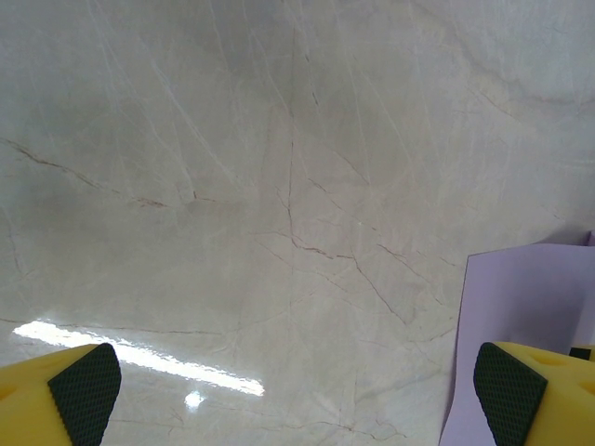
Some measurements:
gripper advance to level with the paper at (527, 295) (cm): 14.1
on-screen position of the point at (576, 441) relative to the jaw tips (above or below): below
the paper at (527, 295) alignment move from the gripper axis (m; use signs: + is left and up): -0.168, -0.086
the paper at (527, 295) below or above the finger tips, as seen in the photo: above
